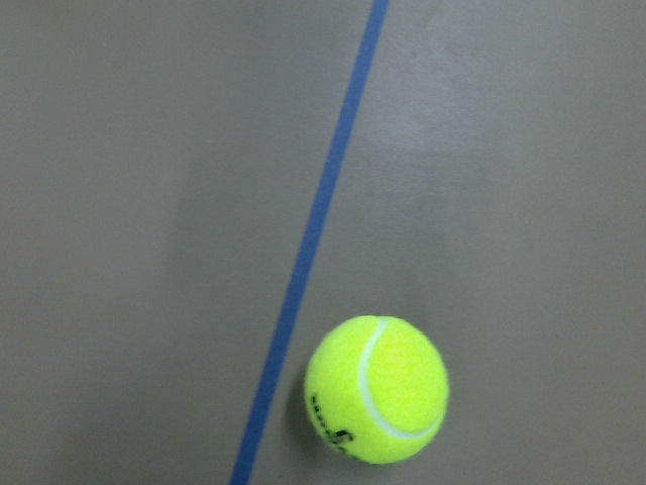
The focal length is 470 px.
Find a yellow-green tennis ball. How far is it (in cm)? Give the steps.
Position in the image: (375, 378)
Edge pixels: (377, 316), (377, 463)
Size in pixels = 463 - 316 = 147 px
Real size ≈ 6.5 cm
Distance = focal length · real size / size in pixels = 470 · 6.5 / 147 = 20.8 cm
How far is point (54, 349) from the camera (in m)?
0.26
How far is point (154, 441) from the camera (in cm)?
25.2
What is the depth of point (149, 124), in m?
0.28
